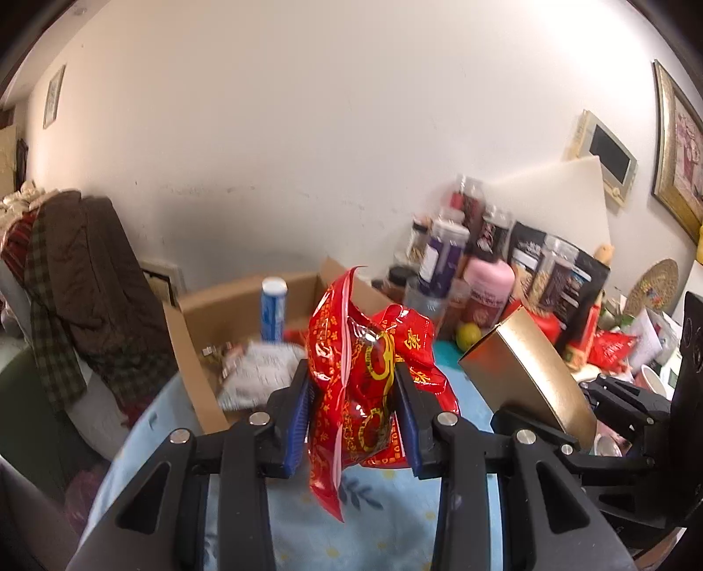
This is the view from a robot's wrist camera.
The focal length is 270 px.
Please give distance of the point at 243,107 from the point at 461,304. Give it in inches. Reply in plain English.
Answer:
I get 26.1 in.
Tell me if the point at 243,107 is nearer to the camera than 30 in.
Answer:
Yes
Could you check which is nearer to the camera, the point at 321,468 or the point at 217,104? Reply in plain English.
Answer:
I'd say the point at 321,468.
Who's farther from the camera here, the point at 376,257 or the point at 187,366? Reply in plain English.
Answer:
the point at 376,257
